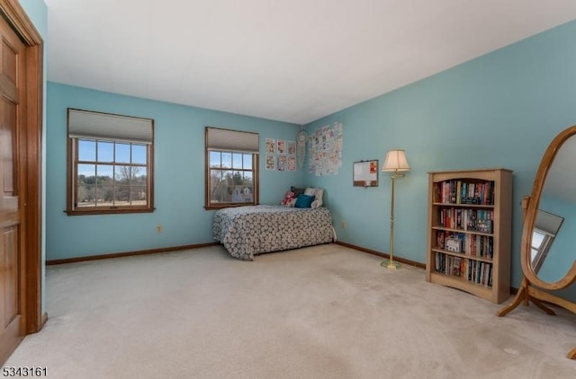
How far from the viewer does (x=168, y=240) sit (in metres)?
4.22

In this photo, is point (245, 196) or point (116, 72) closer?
point (116, 72)

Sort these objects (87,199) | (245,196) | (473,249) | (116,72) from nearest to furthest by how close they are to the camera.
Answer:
(473,249) < (116,72) < (87,199) < (245,196)

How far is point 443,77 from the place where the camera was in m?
3.09

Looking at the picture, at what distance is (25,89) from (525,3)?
3678 millimetres

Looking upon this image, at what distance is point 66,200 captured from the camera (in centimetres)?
355

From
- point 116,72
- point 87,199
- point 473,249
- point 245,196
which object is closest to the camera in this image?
point 473,249

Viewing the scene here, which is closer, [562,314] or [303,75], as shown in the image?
[562,314]

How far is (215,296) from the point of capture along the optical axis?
2428 mm

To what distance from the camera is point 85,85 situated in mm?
3588

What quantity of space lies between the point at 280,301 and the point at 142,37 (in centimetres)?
277

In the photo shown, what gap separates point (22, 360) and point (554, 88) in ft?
14.5

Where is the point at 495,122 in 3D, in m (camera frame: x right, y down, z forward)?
(2.14, -0.69, 2.66)

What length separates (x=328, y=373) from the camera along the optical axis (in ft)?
4.69

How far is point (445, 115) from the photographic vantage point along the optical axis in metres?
3.08

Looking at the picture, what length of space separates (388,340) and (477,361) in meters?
0.49

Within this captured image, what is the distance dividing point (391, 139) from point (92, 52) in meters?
3.78

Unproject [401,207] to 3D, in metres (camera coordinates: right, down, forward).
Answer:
(1.58, 0.26, 3.56)

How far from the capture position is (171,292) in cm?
254

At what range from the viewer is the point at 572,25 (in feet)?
7.12

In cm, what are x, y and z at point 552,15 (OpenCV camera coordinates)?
(216, -142, 210)

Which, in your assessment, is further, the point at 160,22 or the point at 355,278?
the point at 355,278

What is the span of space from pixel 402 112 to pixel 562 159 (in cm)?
187
